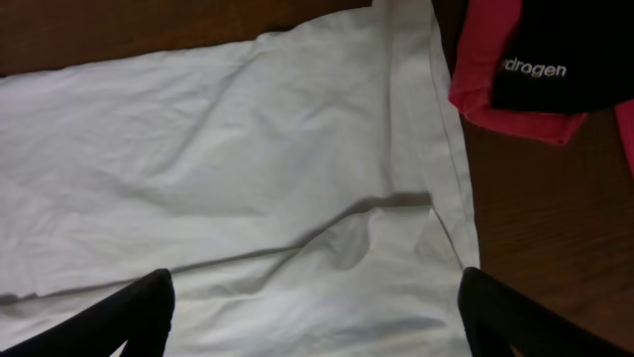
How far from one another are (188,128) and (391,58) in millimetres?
190

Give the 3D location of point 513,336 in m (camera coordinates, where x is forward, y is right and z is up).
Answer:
(0.072, 0.045, -0.036)

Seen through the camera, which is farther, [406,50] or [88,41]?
[88,41]

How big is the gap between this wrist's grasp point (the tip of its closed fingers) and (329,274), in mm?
170

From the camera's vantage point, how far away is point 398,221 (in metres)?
0.262

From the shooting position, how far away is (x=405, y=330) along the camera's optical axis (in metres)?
0.279

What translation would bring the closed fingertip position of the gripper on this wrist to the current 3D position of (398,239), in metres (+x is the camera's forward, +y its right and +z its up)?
(0.170, 0.070, -0.017)

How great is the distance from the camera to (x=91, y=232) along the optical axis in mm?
322

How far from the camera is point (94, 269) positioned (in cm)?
32.5

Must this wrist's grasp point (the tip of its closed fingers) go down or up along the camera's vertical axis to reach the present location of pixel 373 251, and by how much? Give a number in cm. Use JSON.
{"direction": "down", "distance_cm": 2.8}

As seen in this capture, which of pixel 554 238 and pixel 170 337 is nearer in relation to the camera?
pixel 554 238

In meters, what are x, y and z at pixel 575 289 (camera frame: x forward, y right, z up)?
(0.258, 0.211, -0.091)

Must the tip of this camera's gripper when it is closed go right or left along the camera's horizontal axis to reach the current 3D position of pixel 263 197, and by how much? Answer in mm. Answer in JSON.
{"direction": "left", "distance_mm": 46}

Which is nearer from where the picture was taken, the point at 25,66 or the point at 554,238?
the point at 554,238

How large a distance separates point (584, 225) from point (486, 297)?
0.794 ft

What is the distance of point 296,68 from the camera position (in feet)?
0.903

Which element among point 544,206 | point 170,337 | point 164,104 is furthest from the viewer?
point 170,337

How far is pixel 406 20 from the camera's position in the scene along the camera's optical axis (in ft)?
0.846

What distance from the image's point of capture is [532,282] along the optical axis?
0.262 m

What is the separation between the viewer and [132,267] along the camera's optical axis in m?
0.319

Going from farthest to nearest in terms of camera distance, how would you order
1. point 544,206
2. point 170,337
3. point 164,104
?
point 170,337 > point 164,104 > point 544,206

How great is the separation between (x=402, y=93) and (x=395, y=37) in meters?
0.046

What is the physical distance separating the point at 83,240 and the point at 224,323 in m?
0.168

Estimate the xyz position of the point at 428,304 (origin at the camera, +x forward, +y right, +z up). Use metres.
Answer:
(0.274, 0.098, -0.110)

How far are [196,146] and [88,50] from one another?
0.141 meters

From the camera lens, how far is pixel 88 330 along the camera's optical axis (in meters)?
0.062

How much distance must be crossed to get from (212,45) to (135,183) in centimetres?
15.1
